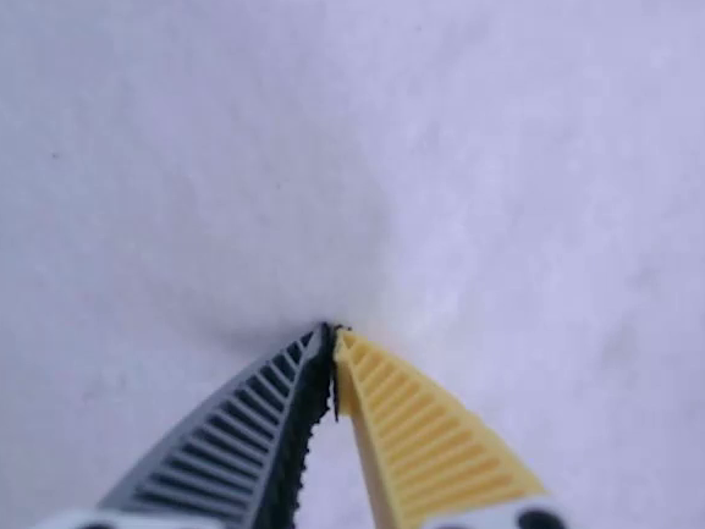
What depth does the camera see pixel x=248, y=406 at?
3.9 in or so.
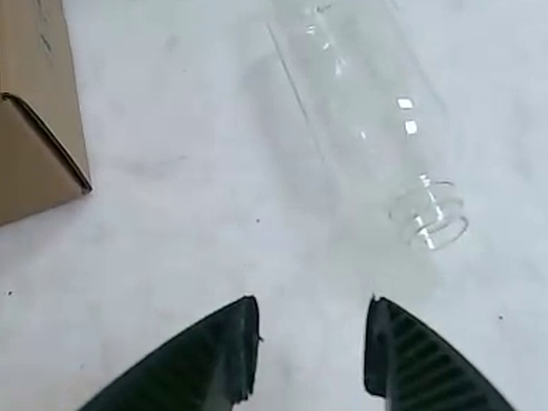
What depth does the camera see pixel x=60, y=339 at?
7.8 in or so.
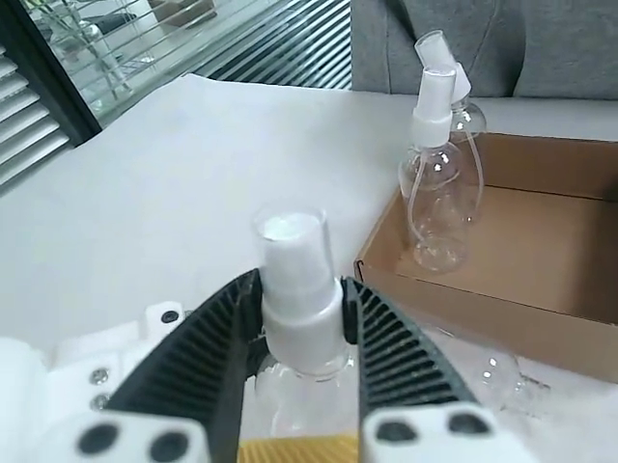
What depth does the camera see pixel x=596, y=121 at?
15.2 in or so.
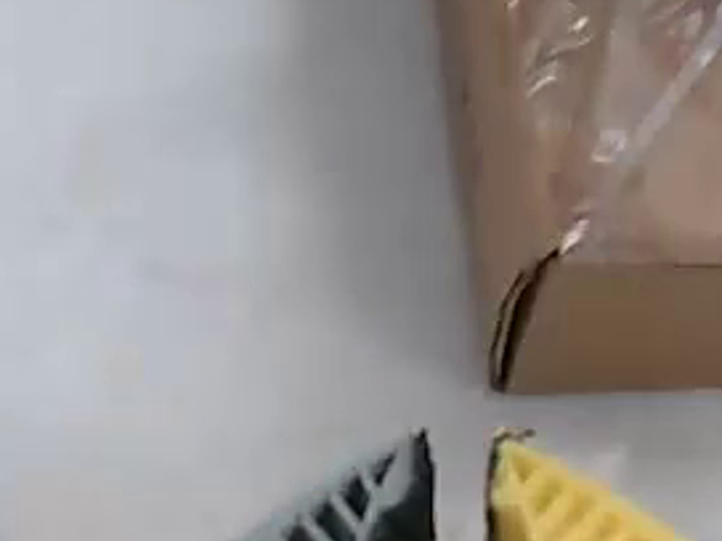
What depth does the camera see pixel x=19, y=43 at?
11.7 in or so.
